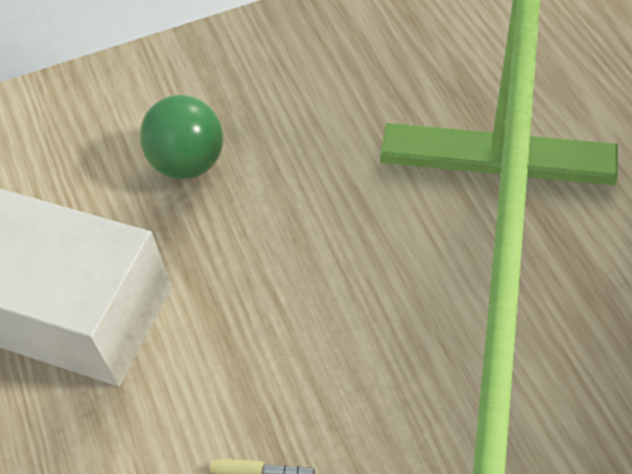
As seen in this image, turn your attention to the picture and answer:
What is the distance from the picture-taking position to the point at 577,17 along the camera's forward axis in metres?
0.71

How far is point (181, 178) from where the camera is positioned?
63.0 cm

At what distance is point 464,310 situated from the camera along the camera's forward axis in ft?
1.87

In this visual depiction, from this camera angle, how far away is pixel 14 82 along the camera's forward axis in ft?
2.34

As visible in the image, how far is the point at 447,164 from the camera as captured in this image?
0.63 meters

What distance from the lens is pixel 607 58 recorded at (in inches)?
27.10

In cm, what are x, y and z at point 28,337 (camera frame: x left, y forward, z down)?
(17.0, 54.2, 6.0)

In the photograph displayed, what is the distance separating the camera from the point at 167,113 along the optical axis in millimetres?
607

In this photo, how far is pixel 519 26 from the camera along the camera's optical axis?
1.441ft

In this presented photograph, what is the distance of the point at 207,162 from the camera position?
62.0 centimetres
